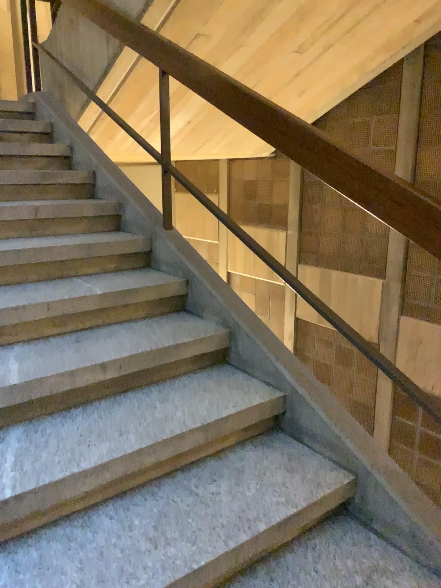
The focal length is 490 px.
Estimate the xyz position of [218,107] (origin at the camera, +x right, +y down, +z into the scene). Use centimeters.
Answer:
(-1, -69, 187)

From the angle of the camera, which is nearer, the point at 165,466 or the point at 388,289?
the point at 165,466

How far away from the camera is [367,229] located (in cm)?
435

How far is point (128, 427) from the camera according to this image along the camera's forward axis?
151cm

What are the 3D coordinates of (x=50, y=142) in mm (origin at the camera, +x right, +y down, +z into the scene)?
(-1051, -902, 3041)

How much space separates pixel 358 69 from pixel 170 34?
5.29ft

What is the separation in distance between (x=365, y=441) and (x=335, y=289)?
129 inches

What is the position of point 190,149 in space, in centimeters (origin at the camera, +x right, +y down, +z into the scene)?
(-24, -117, 414)

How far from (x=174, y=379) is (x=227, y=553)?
731mm

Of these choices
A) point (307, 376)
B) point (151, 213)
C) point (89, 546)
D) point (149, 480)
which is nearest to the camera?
point (89, 546)

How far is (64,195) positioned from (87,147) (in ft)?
1.31

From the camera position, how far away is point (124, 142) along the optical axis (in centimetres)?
358

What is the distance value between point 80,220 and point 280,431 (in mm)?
1480

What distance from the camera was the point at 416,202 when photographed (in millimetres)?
1350

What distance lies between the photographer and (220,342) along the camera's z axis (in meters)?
1.97

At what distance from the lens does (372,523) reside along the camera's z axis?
59.8 inches

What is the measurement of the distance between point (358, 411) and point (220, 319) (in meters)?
3.10

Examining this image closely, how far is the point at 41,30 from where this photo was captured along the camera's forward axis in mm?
3441

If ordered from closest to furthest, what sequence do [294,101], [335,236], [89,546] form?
[89,546] < [294,101] < [335,236]

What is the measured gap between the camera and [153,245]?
2365 mm

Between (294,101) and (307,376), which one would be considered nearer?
(307,376)

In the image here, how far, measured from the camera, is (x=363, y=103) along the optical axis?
422cm
